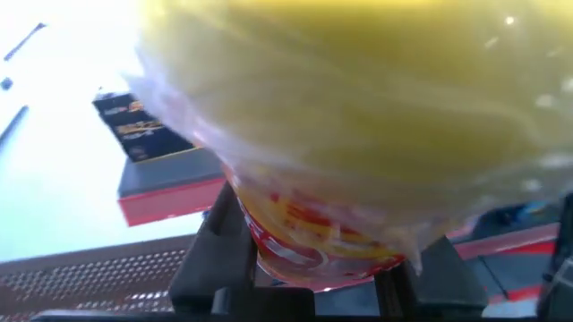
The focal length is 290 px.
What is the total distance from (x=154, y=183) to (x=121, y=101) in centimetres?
10.3

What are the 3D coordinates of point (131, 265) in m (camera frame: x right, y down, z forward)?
(-0.190, 0.124, 0.357)

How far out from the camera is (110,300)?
38.0 centimetres

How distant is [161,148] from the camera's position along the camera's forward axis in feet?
1.203

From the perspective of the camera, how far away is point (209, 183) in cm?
36.3

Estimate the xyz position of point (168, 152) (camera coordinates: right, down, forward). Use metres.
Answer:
(-0.150, -0.015, 0.374)

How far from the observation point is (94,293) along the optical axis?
372 millimetres

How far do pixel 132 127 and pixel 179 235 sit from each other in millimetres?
142

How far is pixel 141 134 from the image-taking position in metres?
0.345

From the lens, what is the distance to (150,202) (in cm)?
35.7

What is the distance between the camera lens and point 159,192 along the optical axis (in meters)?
0.356

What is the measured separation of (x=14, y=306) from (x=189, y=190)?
0.275m

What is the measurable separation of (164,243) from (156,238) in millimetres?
16

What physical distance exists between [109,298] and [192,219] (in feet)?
0.503

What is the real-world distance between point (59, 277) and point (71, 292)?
0.025 meters

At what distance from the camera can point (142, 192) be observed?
1.159ft

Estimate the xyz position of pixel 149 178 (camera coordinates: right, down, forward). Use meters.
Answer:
(-0.168, 0.017, 0.361)

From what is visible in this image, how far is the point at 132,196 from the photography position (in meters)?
0.352
